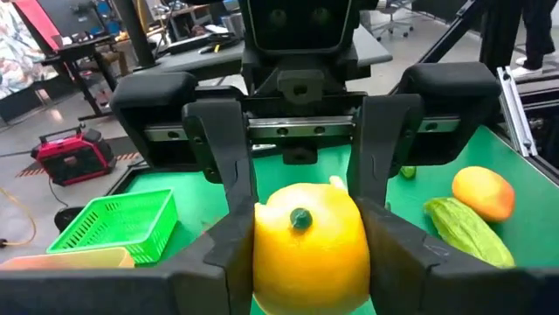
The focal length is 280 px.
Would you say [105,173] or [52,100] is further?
[52,100]

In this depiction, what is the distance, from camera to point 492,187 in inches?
12.72

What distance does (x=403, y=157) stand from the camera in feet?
0.47

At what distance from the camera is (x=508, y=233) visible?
327mm

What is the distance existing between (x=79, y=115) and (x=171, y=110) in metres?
4.52

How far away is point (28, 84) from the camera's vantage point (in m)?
4.12

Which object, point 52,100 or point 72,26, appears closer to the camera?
point 72,26

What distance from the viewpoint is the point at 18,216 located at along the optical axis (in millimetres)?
2214

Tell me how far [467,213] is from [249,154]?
29.8 cm

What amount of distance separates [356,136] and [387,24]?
4684 millimetres

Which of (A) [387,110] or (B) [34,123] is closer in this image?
(A) [387,110]

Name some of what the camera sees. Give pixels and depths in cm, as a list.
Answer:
- red generator [74, 156]: 237.6 cm

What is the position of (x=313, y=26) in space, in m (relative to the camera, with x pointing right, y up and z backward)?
(0.015, 0.063, -0.133)

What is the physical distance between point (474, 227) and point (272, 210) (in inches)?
11.82

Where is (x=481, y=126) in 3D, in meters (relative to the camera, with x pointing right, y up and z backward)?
(0.367, 0.062, -0.515)

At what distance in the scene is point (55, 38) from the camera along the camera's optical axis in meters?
3.31

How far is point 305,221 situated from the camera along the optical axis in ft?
0.27

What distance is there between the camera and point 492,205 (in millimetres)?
318
